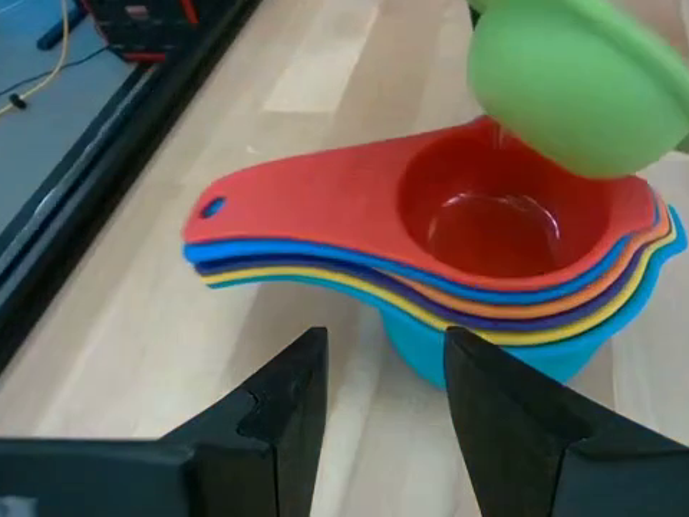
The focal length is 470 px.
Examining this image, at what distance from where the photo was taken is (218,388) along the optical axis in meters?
0.182

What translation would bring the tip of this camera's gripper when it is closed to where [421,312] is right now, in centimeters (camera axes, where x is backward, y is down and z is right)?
(-1.6, -0.6, 1.1)

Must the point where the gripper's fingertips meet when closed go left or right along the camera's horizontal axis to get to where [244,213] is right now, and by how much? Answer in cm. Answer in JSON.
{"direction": "left", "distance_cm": 4.2}

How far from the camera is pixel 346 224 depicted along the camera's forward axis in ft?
0.434

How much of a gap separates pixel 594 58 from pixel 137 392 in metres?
0.188

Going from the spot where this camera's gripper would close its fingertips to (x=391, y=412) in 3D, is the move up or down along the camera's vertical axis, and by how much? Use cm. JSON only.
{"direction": "down", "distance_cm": 3.6}

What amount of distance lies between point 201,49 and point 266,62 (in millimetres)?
43

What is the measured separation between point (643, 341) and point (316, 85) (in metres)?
0.224

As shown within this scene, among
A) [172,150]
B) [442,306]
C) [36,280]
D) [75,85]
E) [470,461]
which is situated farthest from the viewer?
[75,85]

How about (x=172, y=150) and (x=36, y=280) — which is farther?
(x=172, y=150)

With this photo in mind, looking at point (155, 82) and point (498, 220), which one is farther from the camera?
point (155, 82)

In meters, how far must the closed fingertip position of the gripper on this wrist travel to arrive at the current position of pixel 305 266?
0.042

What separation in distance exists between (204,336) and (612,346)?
15.9 centimetres

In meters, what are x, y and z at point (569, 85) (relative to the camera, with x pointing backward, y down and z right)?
(-0.098, -0.036, 0.047)

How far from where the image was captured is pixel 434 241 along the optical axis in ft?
0.480

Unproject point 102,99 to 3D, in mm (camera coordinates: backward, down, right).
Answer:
(-1930, -664, -1012)

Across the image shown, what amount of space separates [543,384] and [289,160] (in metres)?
0.113

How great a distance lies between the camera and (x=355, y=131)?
26.0 centimetres

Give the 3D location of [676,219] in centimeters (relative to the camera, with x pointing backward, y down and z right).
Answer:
(-12.9, -1.1, 9.3)

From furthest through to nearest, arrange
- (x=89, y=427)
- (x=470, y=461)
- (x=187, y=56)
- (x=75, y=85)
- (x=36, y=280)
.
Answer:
(x=75, y=85) > (x=187, y=56) > (x=36, y=280) > (x=89, y=427) > (x=470, y=461)

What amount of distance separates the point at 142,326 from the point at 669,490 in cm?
20.1

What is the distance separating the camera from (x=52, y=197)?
0.748 ft

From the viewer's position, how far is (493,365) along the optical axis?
8.3 cm

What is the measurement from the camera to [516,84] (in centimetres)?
10.3

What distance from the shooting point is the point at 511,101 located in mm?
107

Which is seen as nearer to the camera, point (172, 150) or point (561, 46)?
point (561, 46)

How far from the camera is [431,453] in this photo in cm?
15.7
